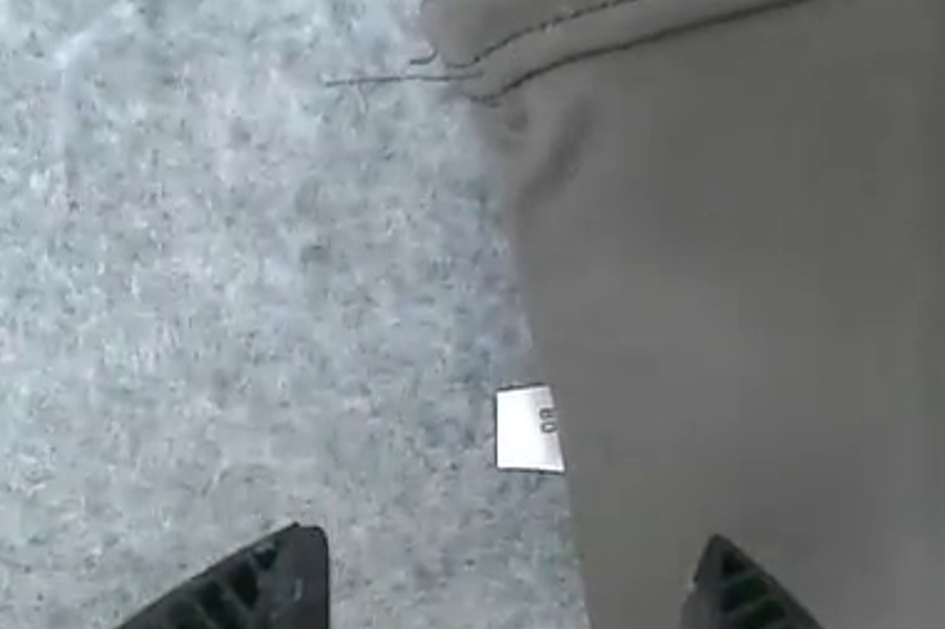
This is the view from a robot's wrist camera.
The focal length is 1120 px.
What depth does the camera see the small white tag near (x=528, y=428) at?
It's roughly 7.7in from the lens.
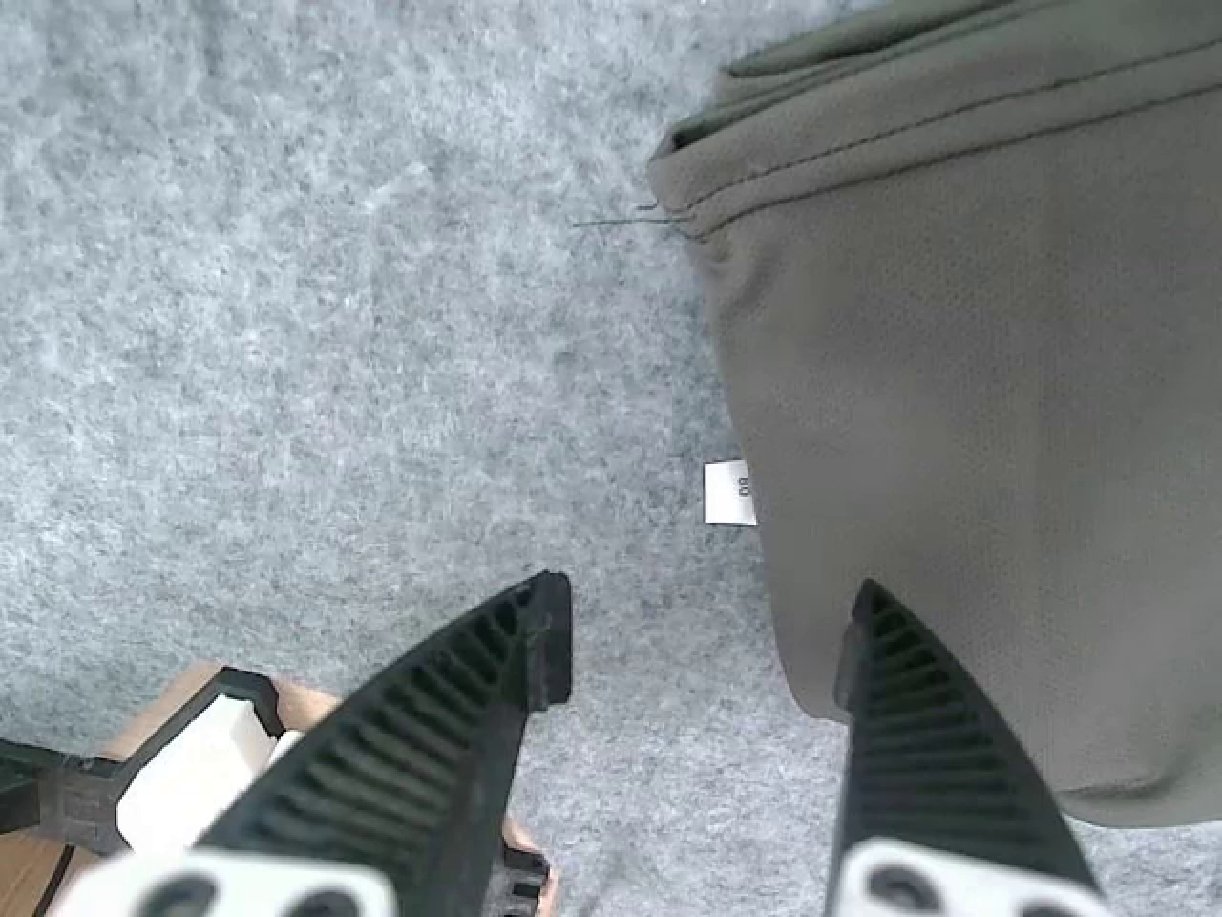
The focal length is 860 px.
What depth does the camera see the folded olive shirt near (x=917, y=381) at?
It's roughly 6.7in from the lens.
